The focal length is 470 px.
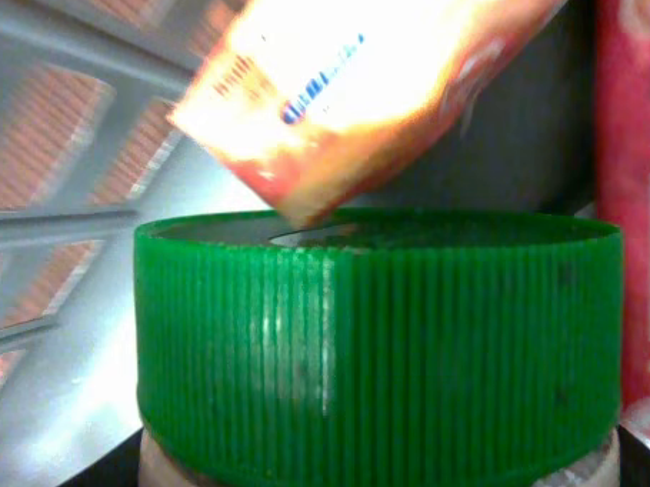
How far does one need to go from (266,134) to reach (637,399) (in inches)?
3.37

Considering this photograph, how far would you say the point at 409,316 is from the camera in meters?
0.05

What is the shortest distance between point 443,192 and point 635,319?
4.6 centimetres

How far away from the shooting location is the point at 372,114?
0.197 ft

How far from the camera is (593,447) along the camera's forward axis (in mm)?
61

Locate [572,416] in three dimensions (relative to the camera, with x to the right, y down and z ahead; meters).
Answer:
(0.032, 0.023, 0.057)

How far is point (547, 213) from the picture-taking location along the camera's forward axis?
3.81 inches

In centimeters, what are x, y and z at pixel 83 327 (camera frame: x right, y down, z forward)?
(-6.3, 2.2, 12.7)

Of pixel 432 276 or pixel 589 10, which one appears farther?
pixel 589 10

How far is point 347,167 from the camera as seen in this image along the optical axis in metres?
0.06

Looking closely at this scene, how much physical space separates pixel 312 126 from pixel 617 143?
6.3 cm

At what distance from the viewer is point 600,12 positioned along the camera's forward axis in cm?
8.7

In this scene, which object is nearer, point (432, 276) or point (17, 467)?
point (432, 276)

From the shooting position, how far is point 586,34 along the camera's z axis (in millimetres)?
91

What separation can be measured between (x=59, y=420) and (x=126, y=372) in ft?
0.09

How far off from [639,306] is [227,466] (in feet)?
0.26

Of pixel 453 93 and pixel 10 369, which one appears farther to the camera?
pixel 10 369

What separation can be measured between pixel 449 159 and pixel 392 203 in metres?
0.02

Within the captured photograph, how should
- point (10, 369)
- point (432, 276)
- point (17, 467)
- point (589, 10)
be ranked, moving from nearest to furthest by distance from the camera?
point (432, 276) < point (589, 10) < point (10, 369) < point (17, 467)

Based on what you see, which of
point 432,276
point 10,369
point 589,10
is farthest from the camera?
point 10,369

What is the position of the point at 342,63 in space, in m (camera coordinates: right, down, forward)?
(0.002, -0.023, 0.059)

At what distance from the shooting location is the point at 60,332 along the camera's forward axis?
4.98 inches

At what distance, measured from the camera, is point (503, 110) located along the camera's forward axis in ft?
0.32
